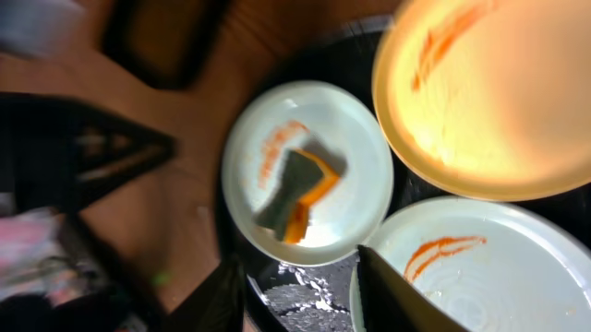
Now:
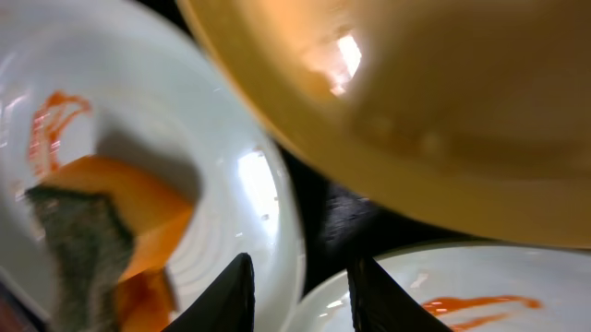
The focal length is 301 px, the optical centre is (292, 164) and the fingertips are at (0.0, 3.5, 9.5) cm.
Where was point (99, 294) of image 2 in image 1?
[290, 202]
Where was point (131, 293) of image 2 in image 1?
[295, 212]
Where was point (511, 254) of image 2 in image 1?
[483, 211]
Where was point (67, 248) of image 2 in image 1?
[287, 178]
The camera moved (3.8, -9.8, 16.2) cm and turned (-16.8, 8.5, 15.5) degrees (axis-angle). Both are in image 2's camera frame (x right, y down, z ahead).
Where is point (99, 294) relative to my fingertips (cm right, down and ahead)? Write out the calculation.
In image 1: (290, 202)
Lens distortion: small
With the camera's turn undone = (290, 202) rotated by (16.8, -8.5, -15.5) degrees = (243, 119)
Shift in y = 119 - 294 = -175 px
Pixels from centre = 119 - 164 = -45 px
Depth = (focal length · move down - pixels from centre · move ahead) / shift = (301 · (-9.8) - (-45) · 16.2) / (-175) = (-2949.8 - (-729)) / (-175) = -2220.8 / (-175) = 12.7 cm
Right of the camera ≈ -8.3 cm
Down from the camera ≈ 5.6 cm
Offset = (right, down, depth) - fingertips = (-8.3, 5.6, 12.7) - (0.0, 3.5, 9.5) = (-8.3, 2.1, 3.2) cm
Between the fingers? no
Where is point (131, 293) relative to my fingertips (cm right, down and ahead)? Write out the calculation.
In image 1: (295, 212)
Lens distortion: small
With the camera's turn undone = (295, 212) rotated by (16.8, -8.5, -15.5) degrees = (251, 128)
Shift in y = 128 - 293 = -165 px
Pixels from centre = 128 - 164 = -36 px
Depth = (focal length · move down - pixels from centre · move ahead) / shift = (301 · (-9.8) - (-36) · 16.2) / (-165) = (-2949.8 - (-583.2)) / (-165) = -2366.6 / (-165) = 14.3 cm
Right of the camera ≈ -7.7 cm
Down from the camera ≈ 6.3 cm
Offset = (right, down, depth) - fingertips = (-7.7, 6.3, 14.3) - (0.0, 3.5, 9.5) = (-7.7, 2.8, 4.8) cm
Between the fingers? no
